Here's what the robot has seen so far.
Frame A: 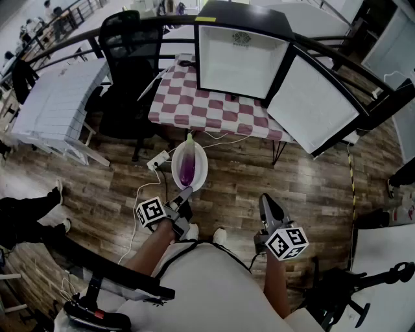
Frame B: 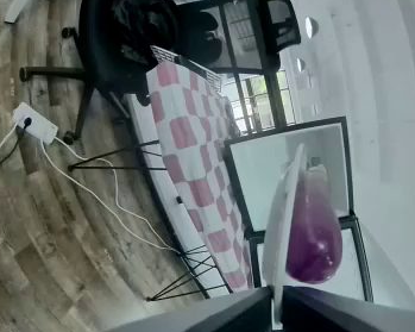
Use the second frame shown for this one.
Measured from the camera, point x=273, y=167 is 70.4 centimeters away.
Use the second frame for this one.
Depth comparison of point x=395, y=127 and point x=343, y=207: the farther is point x=395, y=127.
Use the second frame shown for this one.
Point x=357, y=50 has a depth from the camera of 307.1 centimeters.
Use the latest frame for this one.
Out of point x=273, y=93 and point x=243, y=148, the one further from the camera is point x=273, y=93.
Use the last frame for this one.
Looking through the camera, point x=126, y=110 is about 128.4 centimeters away.
